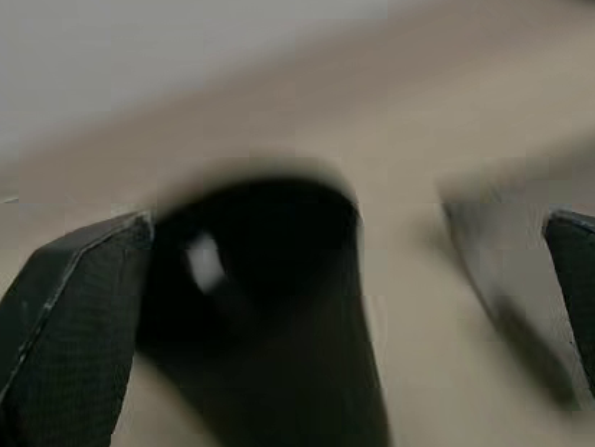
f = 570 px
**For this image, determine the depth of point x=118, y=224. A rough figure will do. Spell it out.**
Ninety-two millimetres.

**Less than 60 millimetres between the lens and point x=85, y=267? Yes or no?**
No.

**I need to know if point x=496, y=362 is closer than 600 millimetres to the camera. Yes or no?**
Yes.

